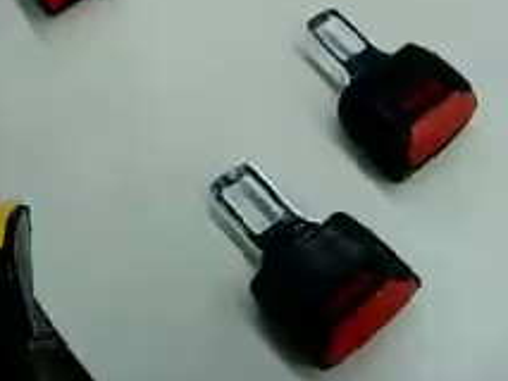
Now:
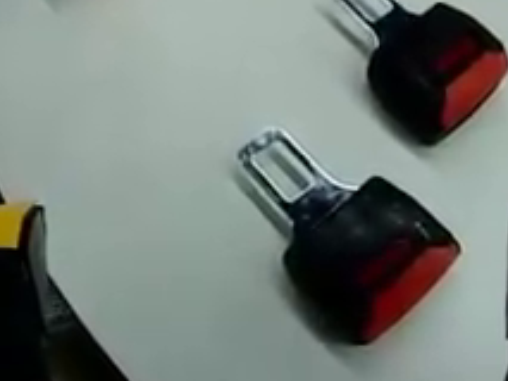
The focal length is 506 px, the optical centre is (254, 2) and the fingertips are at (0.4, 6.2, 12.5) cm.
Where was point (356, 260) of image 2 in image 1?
[321, 290]
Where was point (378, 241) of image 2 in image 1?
[341, 273]
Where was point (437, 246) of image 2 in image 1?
[397, 280]
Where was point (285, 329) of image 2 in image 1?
[253, 353]
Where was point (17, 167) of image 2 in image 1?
[4, 184]
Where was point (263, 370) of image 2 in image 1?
out of view
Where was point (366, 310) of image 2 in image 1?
[328, 338]
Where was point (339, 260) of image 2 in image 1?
[305, 289]
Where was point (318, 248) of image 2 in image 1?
[284, 277]
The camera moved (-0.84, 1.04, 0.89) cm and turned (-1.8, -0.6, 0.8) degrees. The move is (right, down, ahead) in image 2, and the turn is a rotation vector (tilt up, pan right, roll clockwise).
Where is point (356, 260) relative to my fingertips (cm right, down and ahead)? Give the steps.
In image 1: (321, 290)
Lens distortion: too large to triangulate
Depth ≈ 15.3 cm
Right of the camera ≈ 3.4 cm
Down from the camera ≈ 8.8 cm
From the fingertips = (right, down, depth) − fingertips = (3.4, 8.8, 15.3) − (0.4, 6.2, 12.5) = (3.0, 2.6, 2.8) cm
If I closed now, would that point be between the fingertips? no
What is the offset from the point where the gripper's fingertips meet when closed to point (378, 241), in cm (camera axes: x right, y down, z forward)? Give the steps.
In image 1: (341, 273)
Lens distortion: too large to triangulate
Depth ≈ 15.6 cm
Right of the camera ≈ 4.2 cm
Down from the camera ≈ 8.2 cm
From the fingertips = (right, down, depth) − fingertips = (4.2, 8.2, 15.6) − (0.4, 6.2, 12.5) = (3.8, 2.0, 3.1) cm
If I closed now, would that point be between the fingertips? no
